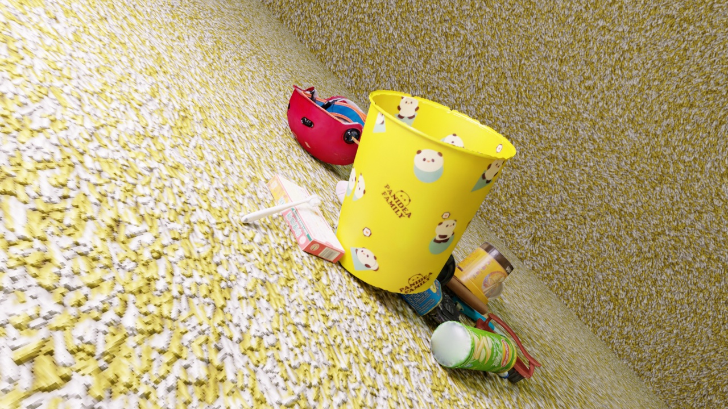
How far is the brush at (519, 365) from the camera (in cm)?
103.3
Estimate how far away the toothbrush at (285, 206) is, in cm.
73.9
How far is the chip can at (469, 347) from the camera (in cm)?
87.5
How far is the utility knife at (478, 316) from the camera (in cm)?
117.8
